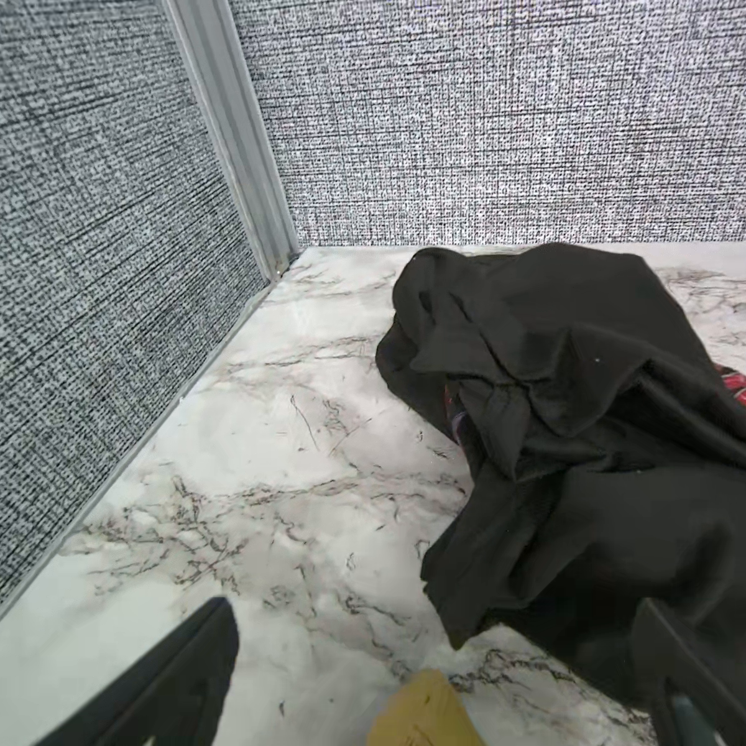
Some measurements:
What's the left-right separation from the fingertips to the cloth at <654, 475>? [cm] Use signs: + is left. -7.8
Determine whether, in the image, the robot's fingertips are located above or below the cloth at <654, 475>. below
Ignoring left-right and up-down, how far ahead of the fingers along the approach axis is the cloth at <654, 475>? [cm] 5.3
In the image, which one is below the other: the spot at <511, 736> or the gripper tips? the spot at <511, 736>
